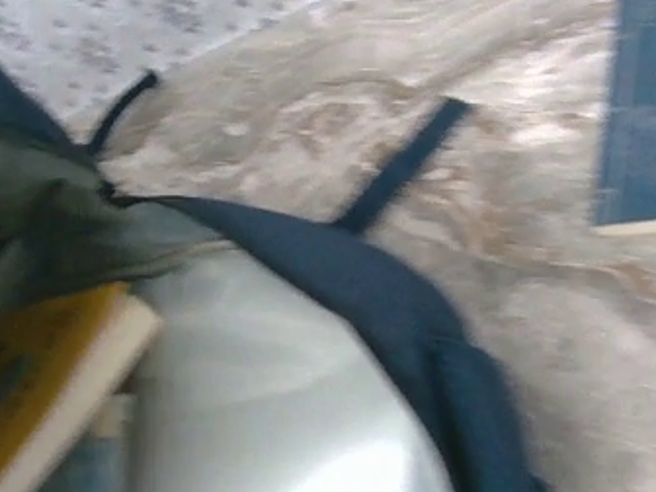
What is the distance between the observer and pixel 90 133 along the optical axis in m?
0.76

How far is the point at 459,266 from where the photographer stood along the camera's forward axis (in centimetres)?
41.0

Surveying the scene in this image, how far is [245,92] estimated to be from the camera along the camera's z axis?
62.5 centimetres

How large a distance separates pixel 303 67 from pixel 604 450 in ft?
1.24

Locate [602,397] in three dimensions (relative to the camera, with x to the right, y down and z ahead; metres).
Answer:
(0.118, 0.066, 0.329)

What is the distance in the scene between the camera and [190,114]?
0.66 meters

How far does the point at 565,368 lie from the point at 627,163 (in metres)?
0.10

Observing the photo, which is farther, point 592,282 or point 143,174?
point 143,174

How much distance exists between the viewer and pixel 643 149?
369mm

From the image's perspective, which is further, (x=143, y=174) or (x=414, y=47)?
(x=143, y=174)

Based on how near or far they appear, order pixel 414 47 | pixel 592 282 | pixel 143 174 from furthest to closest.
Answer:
pixel 143 174, pixel 414 47, pixel 592 282

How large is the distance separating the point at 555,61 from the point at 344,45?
181 millimetres

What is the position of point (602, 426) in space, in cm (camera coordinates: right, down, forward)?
(11.6, 7.7, 32.3)

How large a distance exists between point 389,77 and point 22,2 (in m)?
0.39

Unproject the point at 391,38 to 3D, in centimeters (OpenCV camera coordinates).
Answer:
(4.5, -14.7, 54.8)

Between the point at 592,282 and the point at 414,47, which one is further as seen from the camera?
the point at 414,47

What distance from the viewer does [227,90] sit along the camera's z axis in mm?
644

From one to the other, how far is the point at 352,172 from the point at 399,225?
0.212 ft

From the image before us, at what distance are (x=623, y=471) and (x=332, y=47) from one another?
1.260 feet

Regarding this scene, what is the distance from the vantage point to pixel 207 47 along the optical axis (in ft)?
2.34

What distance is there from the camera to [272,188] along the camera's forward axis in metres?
0.54

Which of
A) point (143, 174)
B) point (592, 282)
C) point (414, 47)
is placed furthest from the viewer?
point (143, 174)

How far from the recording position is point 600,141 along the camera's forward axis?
390mm
